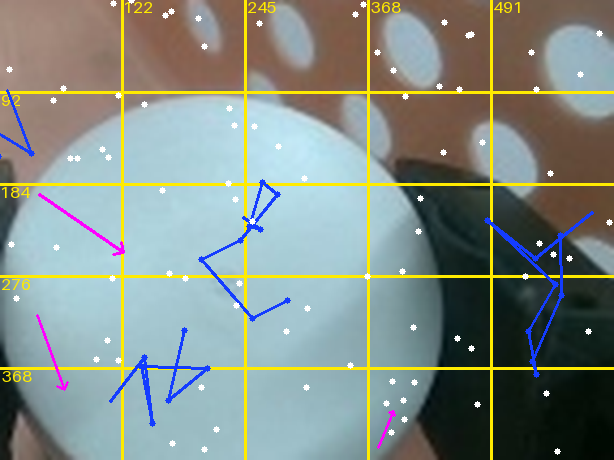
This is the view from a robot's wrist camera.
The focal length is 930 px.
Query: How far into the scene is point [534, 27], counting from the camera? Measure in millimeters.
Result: 88
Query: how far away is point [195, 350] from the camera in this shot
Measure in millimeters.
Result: 75
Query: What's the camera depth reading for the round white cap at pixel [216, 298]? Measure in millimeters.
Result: 77
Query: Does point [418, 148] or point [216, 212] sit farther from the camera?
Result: point [418, 148]
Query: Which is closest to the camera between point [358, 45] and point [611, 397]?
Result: point [611, 397]
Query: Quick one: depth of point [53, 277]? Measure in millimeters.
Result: 77
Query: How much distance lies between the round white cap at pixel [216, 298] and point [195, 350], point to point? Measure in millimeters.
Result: 5
